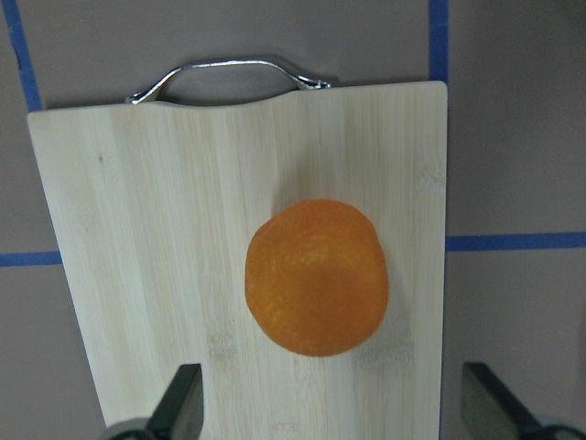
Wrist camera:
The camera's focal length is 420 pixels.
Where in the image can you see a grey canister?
The camera can't see the grey canister from here.

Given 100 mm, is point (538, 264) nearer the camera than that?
Nope.

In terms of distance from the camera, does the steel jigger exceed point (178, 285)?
I don't see a steel jigger.

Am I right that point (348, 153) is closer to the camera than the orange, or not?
Nope.

